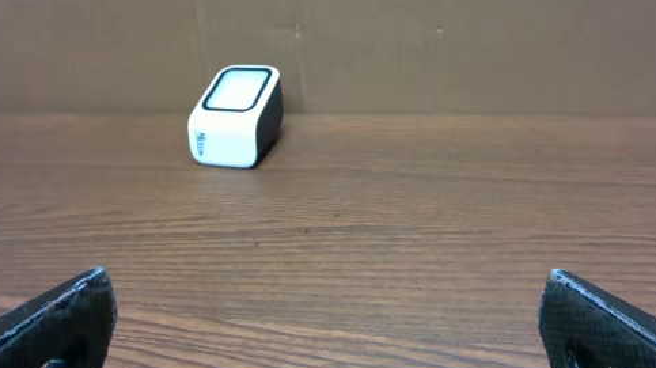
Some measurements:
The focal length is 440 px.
- Test item: indicate whether the white barcode scanner is located left or right of the gripper.
A. left
B. right
- A.
- 80 centimeters forward along the gripper axis — would that still leave it short of the white barcode scanner?
A. No
B. Yes
- A.
